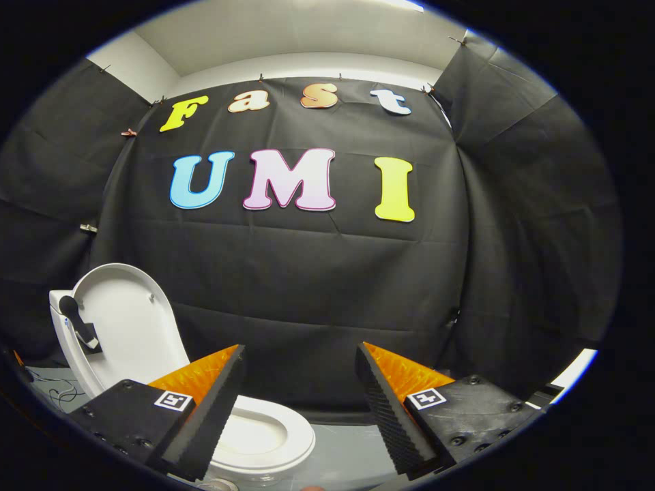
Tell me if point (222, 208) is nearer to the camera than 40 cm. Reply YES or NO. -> NO
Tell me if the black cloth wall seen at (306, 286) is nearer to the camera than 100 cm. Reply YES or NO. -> YES
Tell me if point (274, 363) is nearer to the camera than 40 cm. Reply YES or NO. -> NO
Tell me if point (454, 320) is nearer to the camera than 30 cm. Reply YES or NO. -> NO
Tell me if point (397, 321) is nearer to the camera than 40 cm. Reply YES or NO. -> NO
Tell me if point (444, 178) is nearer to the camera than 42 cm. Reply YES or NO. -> NO
